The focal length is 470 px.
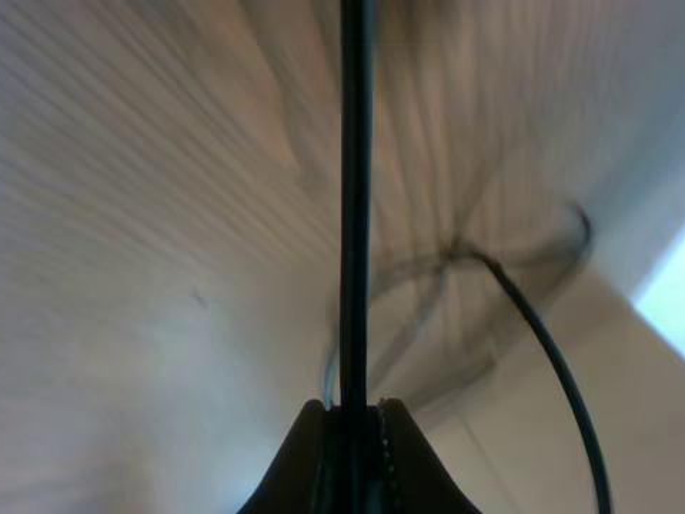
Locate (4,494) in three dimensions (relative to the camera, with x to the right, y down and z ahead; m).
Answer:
(-0.154, 0.109, 0.213)

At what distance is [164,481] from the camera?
0.31 metres

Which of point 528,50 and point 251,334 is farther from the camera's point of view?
point 251,334

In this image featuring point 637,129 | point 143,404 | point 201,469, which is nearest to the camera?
point 143,404

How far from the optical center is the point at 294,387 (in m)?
0.30

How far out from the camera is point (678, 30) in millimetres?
200

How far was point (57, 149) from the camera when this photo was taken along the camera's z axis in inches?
4.09

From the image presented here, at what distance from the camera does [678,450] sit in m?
0.81

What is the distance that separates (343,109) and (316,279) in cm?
8.7

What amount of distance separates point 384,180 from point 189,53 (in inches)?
3.52

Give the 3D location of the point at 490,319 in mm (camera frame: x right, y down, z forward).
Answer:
(134, 56, 417)

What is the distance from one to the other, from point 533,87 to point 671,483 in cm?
93.0

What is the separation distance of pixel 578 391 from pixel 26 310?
3.157 feet

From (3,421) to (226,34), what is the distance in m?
0.16

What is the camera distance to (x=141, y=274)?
0.15 metres

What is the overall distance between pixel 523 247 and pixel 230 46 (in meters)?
0.26

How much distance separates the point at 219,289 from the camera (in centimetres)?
17.4

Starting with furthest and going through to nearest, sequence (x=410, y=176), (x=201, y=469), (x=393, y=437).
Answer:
(x=201, y=469), (x=410, y=176), (x=393, y=437)

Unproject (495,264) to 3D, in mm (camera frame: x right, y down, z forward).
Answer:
(104, 5, 313)

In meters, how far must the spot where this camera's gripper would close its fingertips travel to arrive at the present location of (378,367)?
0.27

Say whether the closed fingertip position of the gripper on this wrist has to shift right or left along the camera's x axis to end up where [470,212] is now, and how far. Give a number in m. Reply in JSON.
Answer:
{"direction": "right", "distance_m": 0.063}

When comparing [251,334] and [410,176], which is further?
[251,334]

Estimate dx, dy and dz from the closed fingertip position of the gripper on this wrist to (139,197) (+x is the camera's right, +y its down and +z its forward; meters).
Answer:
(-0.055, -0.050, 0.030)

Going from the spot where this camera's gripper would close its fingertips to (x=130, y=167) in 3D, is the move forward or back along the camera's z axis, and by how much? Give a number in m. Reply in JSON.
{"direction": "forward", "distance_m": 0.022}

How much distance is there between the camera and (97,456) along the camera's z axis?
0.23 m

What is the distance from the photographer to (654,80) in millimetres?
224
